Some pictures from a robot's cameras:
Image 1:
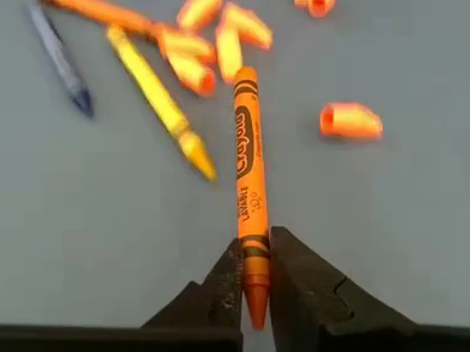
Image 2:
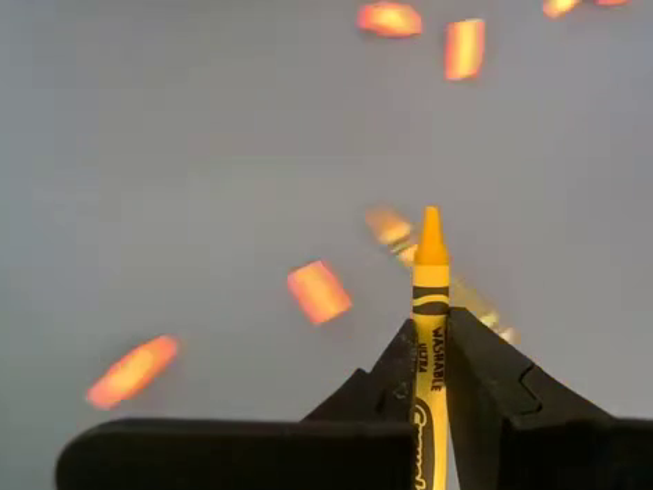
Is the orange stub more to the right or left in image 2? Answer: left
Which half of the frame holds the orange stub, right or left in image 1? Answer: right
